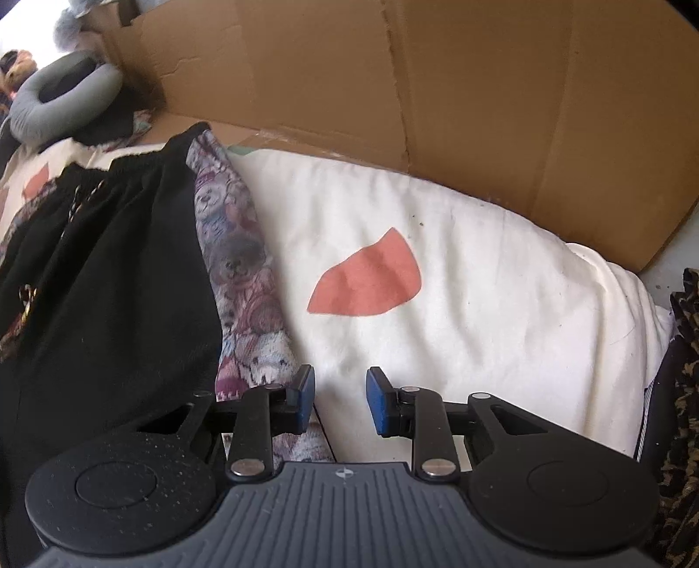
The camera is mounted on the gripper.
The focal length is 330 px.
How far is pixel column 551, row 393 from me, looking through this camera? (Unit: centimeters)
Roughly 14.2cm.
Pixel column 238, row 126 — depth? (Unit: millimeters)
That's 394mm.
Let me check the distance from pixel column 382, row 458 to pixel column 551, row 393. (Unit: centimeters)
It's about 9.4cm.
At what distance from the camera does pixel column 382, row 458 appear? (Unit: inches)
I'd say 5.9in.
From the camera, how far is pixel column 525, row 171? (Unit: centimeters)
Estimated at 20.0cm.
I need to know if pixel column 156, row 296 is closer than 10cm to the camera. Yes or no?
No.
